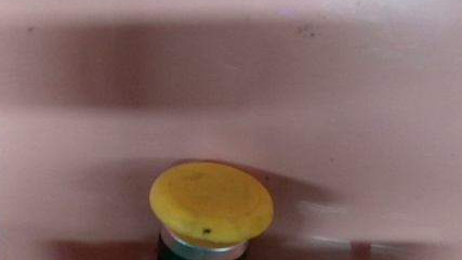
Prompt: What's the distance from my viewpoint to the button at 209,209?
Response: 129 mm

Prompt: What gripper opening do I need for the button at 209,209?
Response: 39 mm

